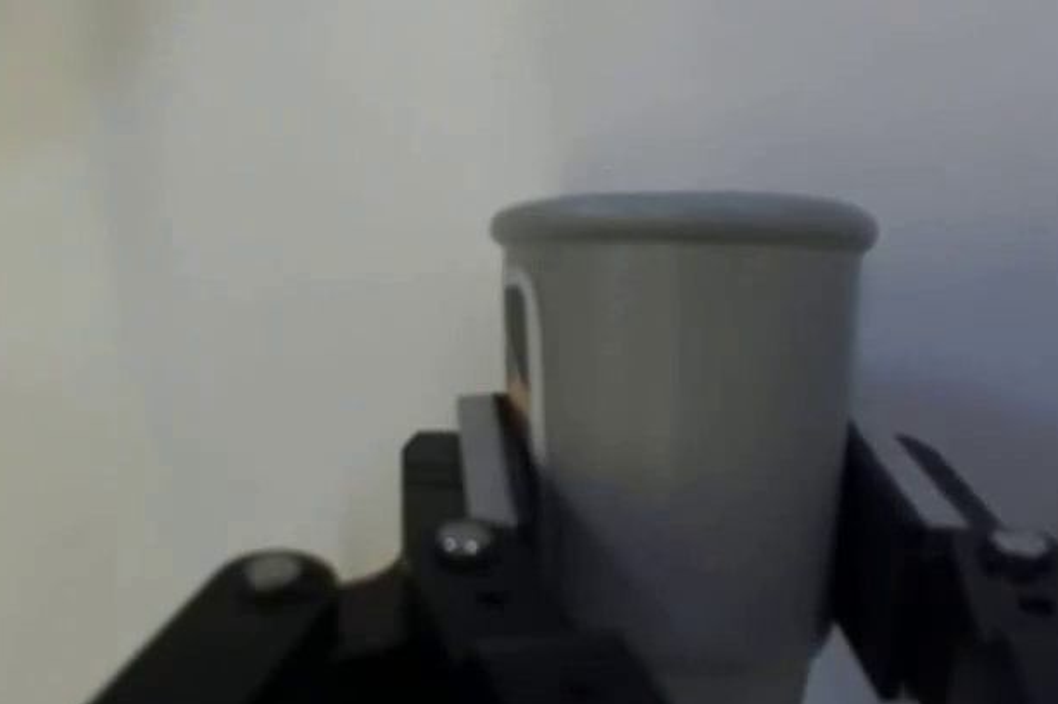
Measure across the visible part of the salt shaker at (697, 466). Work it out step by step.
Actual size ≈ 3.8 cm
Edge pixels: (530, 445), (838, 484)
Size in the image = √((838 − 530)² + (484 − 445)²) = 310 px
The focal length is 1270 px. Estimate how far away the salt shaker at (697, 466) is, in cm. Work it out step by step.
Distance = focal length × actual size ÷ size in the image = 1270 × 3.8 ÷ 310 = 15.6 cm
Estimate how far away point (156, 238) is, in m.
0.217
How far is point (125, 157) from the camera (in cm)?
21.6
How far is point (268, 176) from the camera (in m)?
0.211
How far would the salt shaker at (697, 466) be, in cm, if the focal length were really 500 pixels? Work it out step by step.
Distance = focal length × actual size ÷ size in the image = 500 × 3.8 ÷ 310 = 6.1 cm
